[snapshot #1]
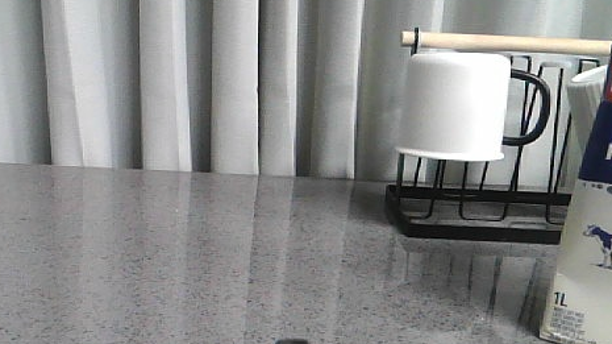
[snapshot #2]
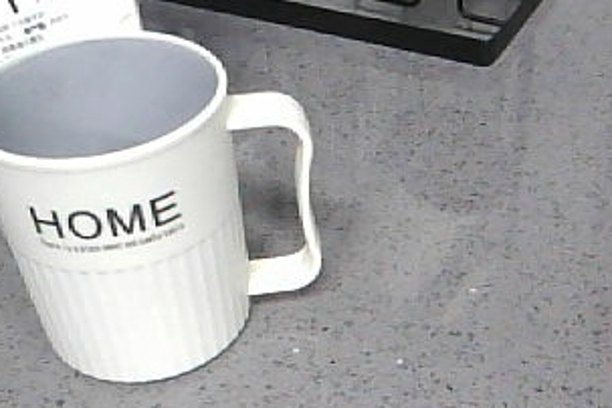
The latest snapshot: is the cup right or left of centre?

left

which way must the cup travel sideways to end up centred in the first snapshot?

left

